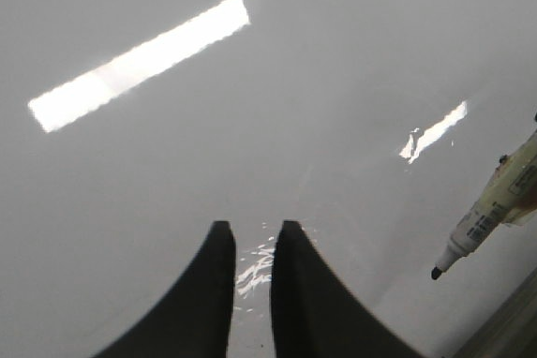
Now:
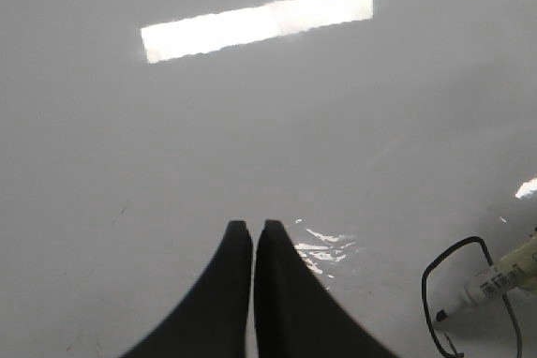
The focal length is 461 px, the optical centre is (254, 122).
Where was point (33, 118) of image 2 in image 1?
out of view
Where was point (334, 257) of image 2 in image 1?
hidden
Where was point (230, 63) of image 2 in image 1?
[72, 137]
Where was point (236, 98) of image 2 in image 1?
[88, 167]
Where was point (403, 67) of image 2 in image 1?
[234, 87]
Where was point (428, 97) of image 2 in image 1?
[264, 106]
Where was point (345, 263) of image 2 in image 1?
hidden
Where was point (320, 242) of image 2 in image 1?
hidden
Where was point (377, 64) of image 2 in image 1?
[211, 92]
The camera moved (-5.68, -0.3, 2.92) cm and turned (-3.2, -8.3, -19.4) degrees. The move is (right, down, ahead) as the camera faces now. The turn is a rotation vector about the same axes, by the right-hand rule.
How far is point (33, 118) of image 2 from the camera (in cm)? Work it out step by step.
Same point in image 1: out of view, so can't triangulate
Depth by eye ≈ 27.5 cm
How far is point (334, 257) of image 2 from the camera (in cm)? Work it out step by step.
Same point in image 1: hidden, so can't triangulate
Depth by eye ≈ 27.9 cm
